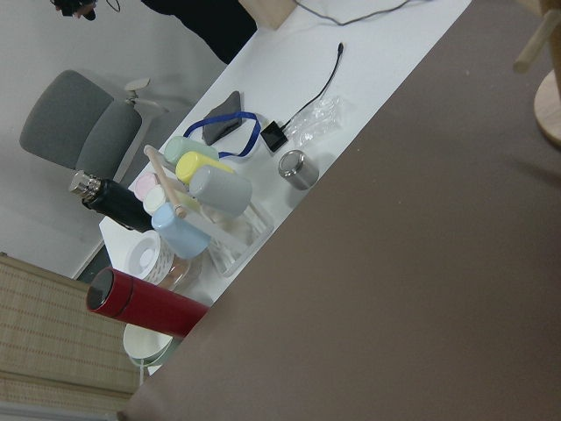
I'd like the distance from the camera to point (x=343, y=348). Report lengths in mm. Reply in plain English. The camera is separated from point (x=343, y=348) by 433 mm.
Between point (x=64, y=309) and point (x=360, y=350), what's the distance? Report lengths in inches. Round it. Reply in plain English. Taking depth into account, point (x=64, y=309) and point (x=360, y=350) are 59 in apart.
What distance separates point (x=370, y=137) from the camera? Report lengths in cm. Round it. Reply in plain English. Seen from the camera, point (x=370, y=137) lies at a depth of 55 cm.
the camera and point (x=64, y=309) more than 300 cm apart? no
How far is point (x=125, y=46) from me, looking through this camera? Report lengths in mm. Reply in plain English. In camera coordinates, point (x=125, y=46) has a depth of 2059 mm.
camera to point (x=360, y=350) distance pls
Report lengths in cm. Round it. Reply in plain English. Measured from the camera, point (x=360, y=350) is 42 cm away.
